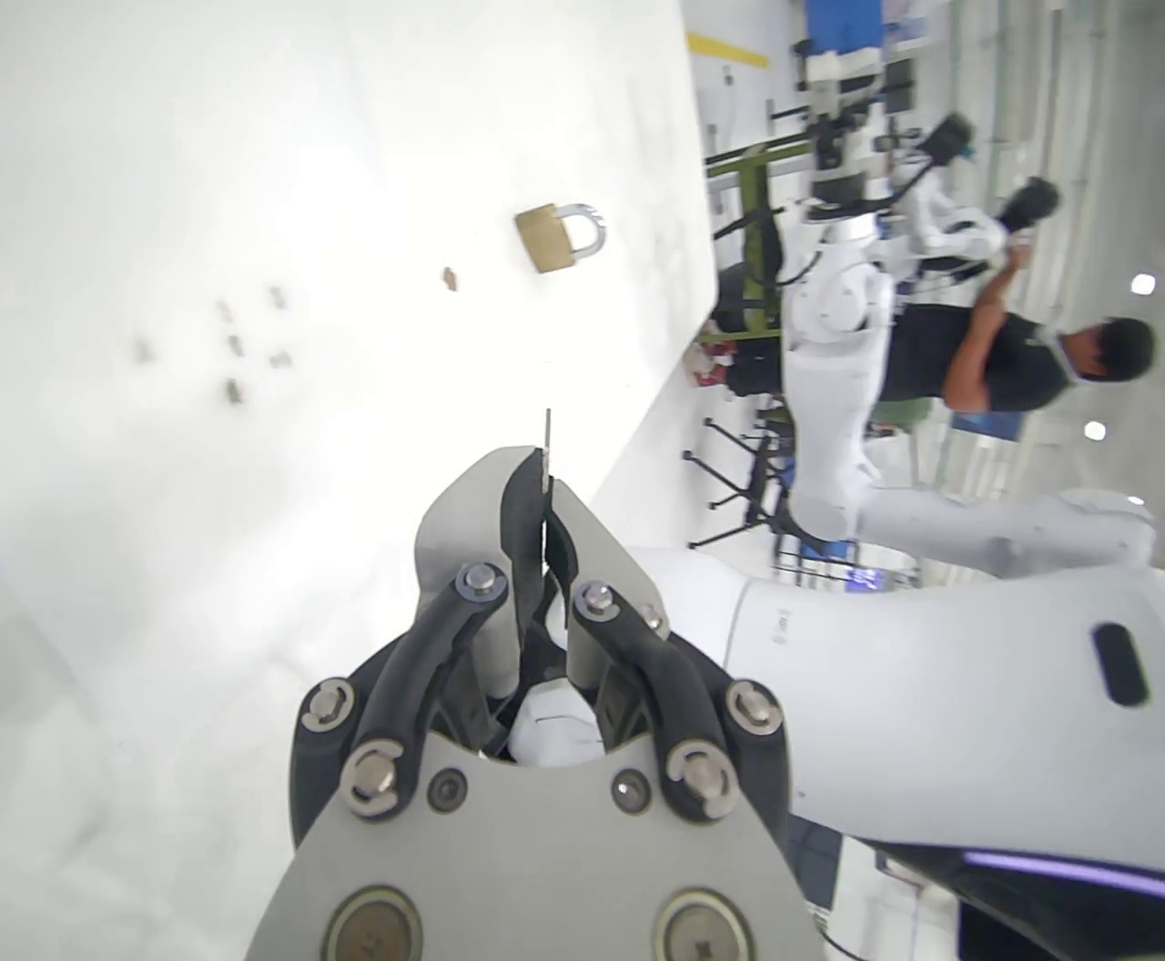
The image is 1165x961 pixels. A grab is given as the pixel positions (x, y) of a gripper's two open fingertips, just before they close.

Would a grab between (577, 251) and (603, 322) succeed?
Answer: No

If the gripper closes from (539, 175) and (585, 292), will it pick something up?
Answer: Yes

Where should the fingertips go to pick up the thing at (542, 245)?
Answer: [[552, 194], [575, 279]]

